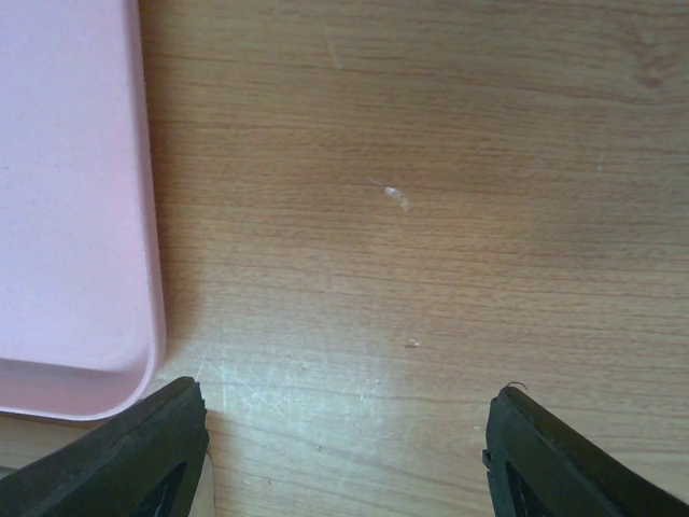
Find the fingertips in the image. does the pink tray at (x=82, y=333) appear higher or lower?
Higher
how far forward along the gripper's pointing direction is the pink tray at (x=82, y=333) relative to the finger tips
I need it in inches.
Roughly 1.8 in
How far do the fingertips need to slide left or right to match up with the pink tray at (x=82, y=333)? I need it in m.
0.092 m to the left
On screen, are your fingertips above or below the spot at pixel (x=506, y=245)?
Below
